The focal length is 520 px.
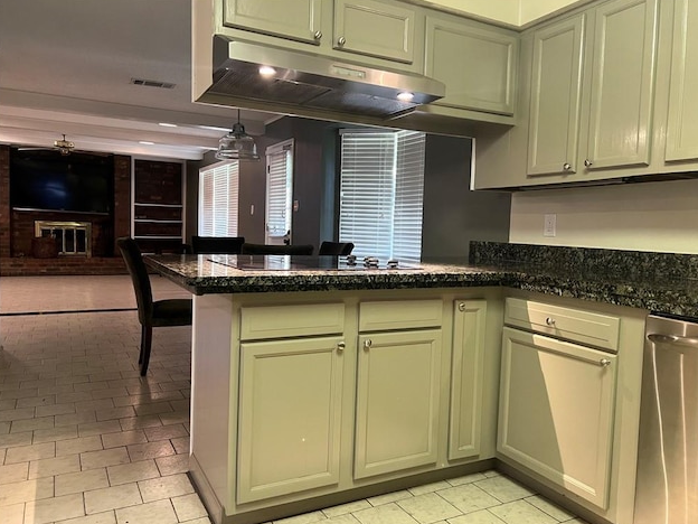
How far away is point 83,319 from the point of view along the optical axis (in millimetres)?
5462

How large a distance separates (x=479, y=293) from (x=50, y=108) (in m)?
5.88

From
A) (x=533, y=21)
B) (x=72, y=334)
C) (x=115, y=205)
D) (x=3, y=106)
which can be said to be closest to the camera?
(x=533, y=21)

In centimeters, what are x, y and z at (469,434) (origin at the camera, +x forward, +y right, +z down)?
(223, 51, 74)

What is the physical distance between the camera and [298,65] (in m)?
1.84

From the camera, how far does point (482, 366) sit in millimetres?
2226

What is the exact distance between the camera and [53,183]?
10.2 m

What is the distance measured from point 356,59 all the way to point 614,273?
140cm

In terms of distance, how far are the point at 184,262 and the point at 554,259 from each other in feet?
5.80

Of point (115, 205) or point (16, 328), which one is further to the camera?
point (115, 205)

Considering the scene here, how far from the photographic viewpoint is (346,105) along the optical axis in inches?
92.0

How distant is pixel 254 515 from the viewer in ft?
6.03

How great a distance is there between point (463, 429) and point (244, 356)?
1040 mm

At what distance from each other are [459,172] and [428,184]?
0.38 meters

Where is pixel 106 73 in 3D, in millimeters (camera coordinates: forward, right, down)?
(4960, -2288, -1781)

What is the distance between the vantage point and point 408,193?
4283 millimetres

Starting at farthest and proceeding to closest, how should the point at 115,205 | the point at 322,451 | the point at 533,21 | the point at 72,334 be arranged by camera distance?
the point at 115,205 > the point at 72,334 > the point at 533,21 > the point at 322,451

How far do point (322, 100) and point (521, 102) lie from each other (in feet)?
3.21

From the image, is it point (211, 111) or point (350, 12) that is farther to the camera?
point (211, 111)

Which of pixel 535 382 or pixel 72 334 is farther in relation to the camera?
pixel 72 334

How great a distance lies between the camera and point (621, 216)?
2321mm

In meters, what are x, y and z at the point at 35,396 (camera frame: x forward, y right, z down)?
(3.09, -1.85, 0.79)

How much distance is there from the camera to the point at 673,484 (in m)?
1.61
